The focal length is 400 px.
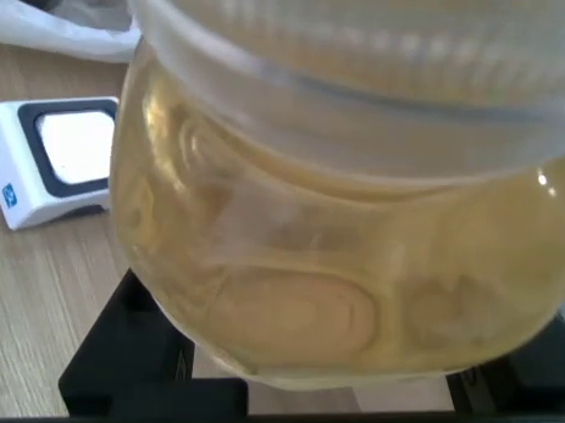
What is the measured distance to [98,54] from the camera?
1.254 ft

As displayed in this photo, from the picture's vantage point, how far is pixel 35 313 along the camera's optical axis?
320 millimetres

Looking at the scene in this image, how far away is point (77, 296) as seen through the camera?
0.350 m

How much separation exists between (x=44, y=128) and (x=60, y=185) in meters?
0.051

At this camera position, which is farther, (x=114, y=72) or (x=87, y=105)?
(x=114, y=72)

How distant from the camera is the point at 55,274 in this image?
0.343 m

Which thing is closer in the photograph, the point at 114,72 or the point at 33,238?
the point at 33,238

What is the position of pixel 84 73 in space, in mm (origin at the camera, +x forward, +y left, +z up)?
(442, 224, 156)

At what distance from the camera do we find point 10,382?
0.291 metres

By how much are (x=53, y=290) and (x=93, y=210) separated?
8.7 centimetres

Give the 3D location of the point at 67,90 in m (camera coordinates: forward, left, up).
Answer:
(0.420, 0.231, 0.130)

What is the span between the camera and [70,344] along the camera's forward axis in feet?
1.088

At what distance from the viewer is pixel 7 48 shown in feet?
1.254

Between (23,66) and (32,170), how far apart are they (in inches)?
6.07

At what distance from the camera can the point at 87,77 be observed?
0.443 metres

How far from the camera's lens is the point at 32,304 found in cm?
32.1

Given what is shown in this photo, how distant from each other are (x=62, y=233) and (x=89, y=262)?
0.119 ft

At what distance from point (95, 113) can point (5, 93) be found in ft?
0.310

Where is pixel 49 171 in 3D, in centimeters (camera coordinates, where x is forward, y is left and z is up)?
(31.3, 18.7, 3.2)
